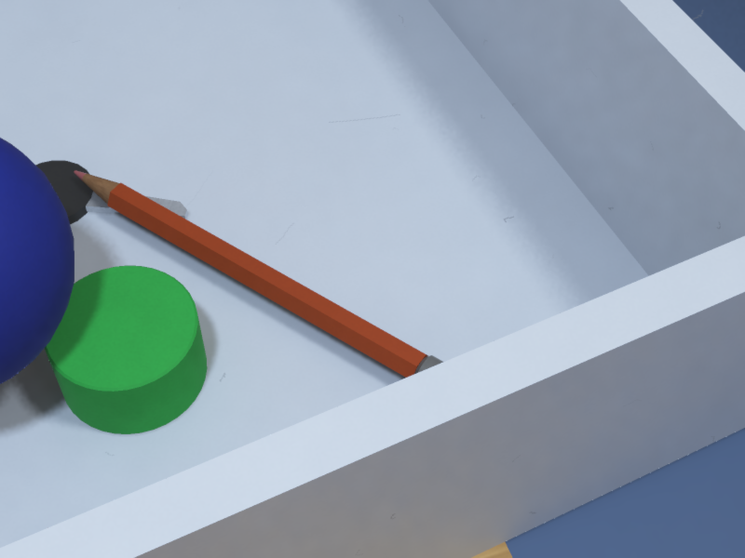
<question>I want to know how far the pencil @ (262, 278) is from the camera.
A) 3.1 inches B) 12.4 inches C) 6.2 inches D) 24.7 inches</question>
<answer>B) 12.4 inches</answer>
<question>For this image, is the cylinder @ (128, 350) less than 8.8 inches away from the camera?
A) Yes B) No</question>
<answer>B) No</answer>
<question>How far from the camera would you say the spot at pixel (440, 557) is?
A) 2.4 inches B) 10.7 inches C) 1.1 inches D) 5.0 inches</question>
<answer>B) 10.7 inches</answer>
<question>how far away is the spot at pixel (211, 464) from the camera in this shot
A) 8.4 inches B) 15.3 inches</question>
<answer>A) 8.4 inches</answer>
